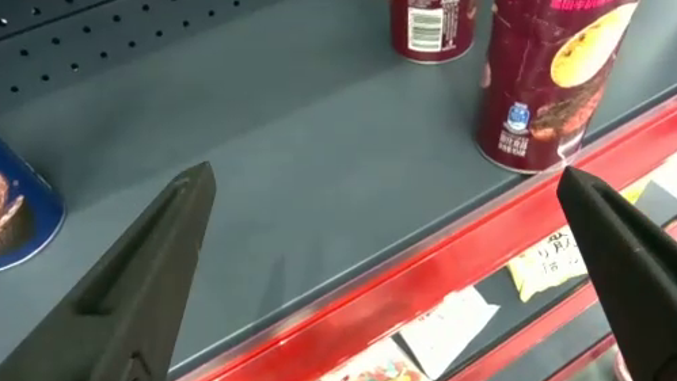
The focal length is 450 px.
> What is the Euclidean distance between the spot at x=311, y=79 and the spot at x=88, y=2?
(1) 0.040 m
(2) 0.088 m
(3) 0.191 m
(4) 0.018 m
3
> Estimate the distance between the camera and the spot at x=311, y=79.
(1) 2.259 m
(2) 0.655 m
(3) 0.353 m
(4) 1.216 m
3
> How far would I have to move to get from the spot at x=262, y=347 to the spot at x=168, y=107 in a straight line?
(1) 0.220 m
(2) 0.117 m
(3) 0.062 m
1
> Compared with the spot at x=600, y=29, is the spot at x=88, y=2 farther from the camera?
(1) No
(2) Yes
2
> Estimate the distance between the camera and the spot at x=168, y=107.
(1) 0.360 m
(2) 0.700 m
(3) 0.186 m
1
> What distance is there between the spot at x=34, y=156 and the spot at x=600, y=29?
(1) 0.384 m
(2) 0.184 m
1
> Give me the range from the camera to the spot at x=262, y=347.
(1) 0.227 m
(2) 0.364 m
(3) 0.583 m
1
